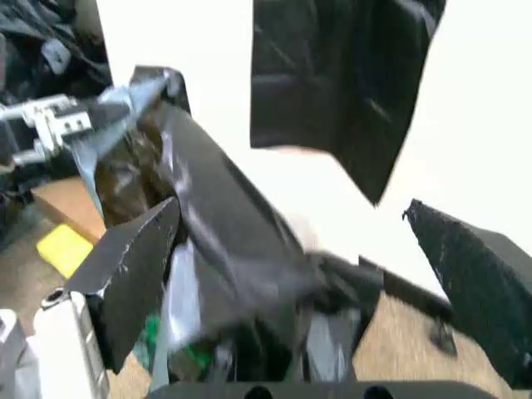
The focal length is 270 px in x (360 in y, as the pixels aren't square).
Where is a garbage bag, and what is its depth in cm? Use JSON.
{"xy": [337, 68], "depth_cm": 46.0}
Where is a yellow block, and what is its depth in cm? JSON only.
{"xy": [63, 248], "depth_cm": 57.8}
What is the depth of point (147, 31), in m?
0.63
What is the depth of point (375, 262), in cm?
60.6
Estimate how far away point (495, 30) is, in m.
0.36
